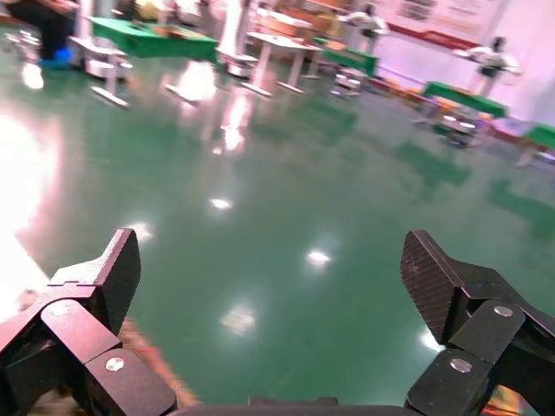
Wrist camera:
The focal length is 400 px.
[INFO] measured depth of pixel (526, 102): 16.0 feet
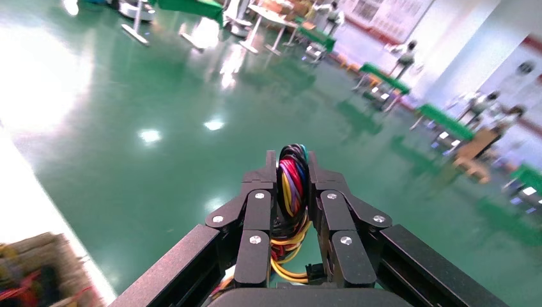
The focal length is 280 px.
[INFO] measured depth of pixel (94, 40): 9.2 feet
